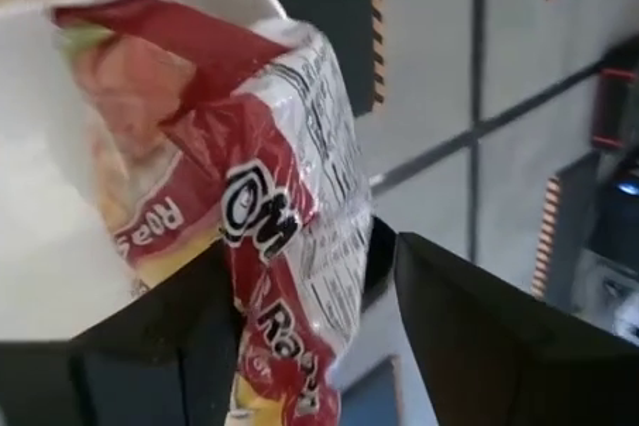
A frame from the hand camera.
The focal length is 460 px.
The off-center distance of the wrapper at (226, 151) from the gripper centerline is 2.1 centimeters left.
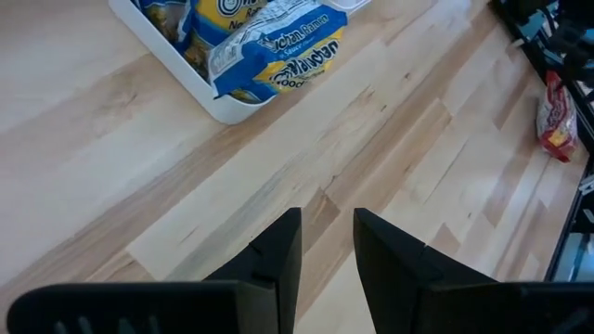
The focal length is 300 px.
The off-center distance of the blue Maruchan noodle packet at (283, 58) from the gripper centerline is 2.3 centimeters left.
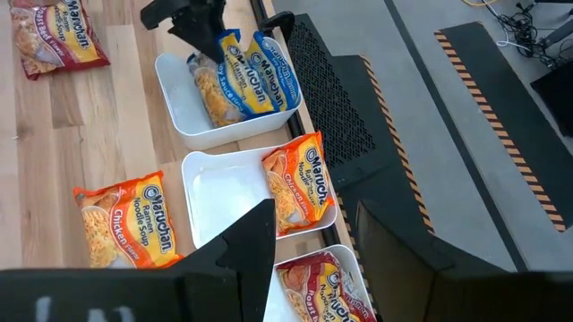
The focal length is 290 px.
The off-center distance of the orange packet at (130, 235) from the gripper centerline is 22.1 centimeters left.
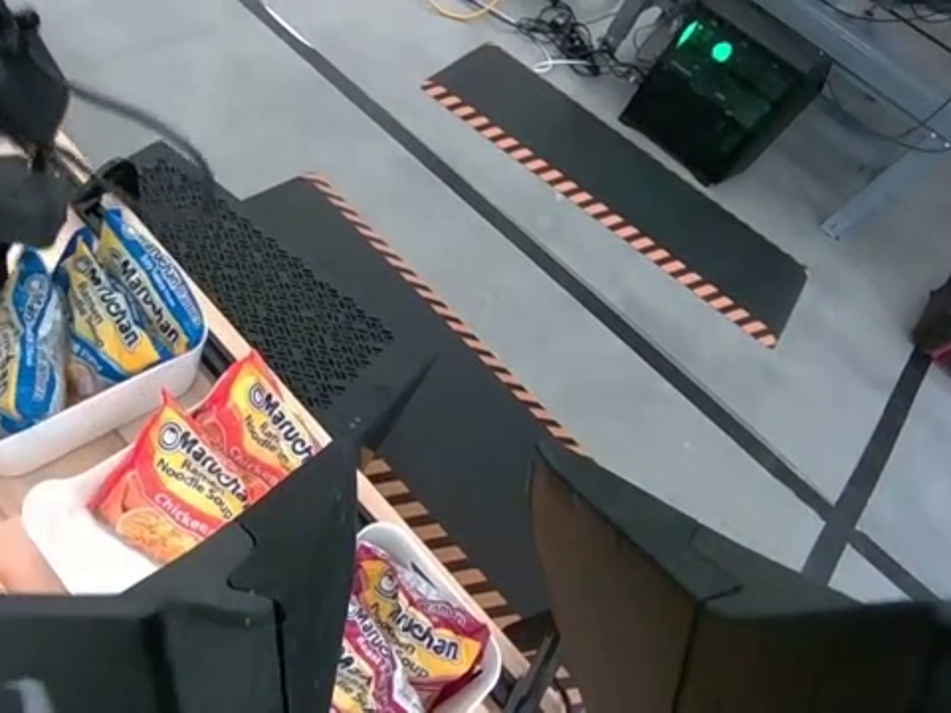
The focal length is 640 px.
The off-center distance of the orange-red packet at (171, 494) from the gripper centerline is 16.7 centimeters left.
